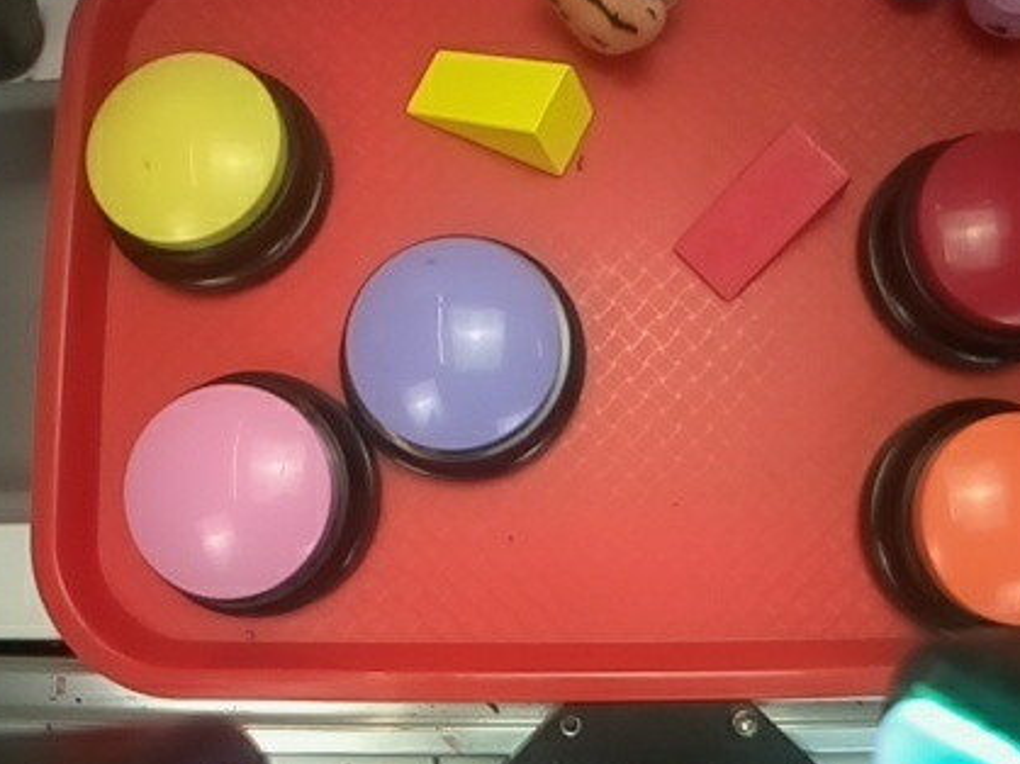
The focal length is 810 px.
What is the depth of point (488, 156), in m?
0.300
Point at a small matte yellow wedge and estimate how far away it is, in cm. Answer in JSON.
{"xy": [502, 108], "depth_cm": 28.1}
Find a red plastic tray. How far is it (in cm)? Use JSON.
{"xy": [653, 614], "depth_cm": 28.8}
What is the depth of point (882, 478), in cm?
28.5
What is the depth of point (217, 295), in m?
0.294
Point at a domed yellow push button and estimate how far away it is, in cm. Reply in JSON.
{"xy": [191, 154], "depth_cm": 26.1}
